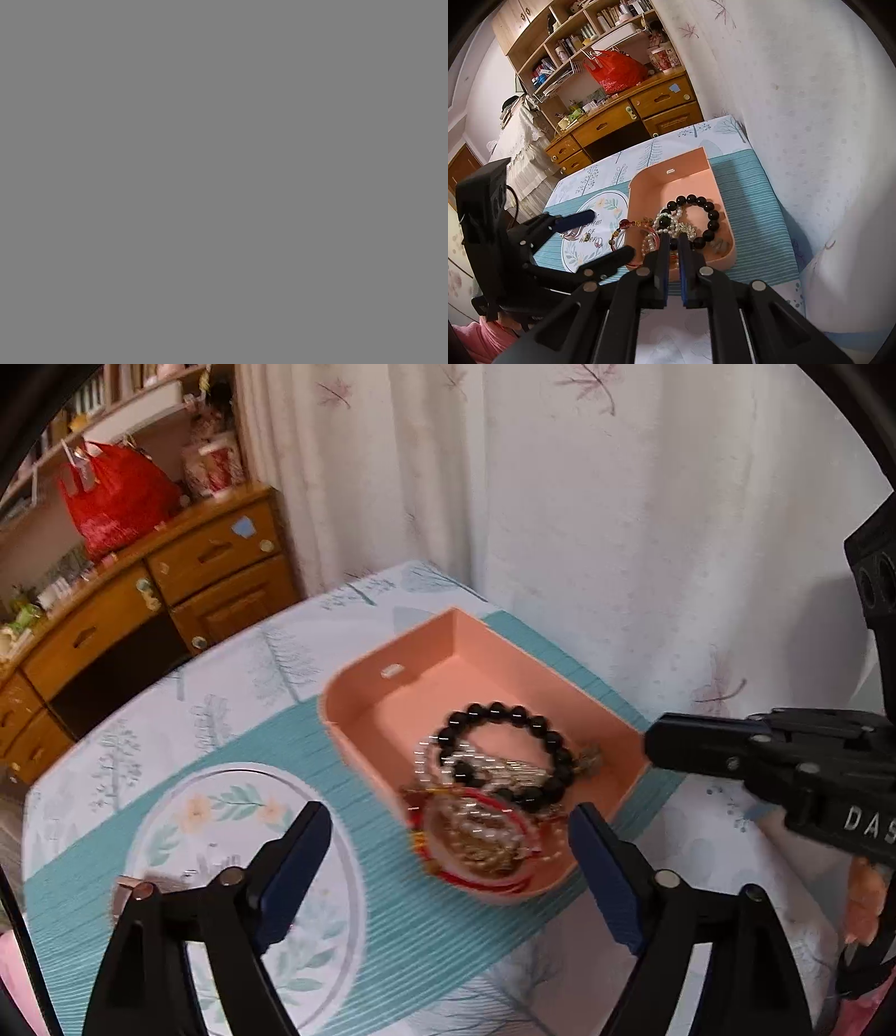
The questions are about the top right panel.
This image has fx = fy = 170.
Relative to the camera, the pink tray located at (688, 173) sits at a depth of 29.5 cm.
Relative to the camera, the surface at (769, 218) sits at a depth of 19.3 cm.
Relative to the camera, the wooden desk located at (629, 109) sits at a depth of 87.7 cm.
Relative to the camera, the surface at (767, 249) sits at a depth of 17.2 cm.
Relative to the camera, the surface at (767, 190) sits at a depth of 22.0 cm.
Relative to the camera, the surface at (537, 117) sits at a depth of 102.4 cm.
The distance from the camera to the surface at (552, 189) is 122.5 cm.
The straight-line distance between the pink tray located at (688, 173) and the wooden desk located at (629, 109) is 78.0 cm.
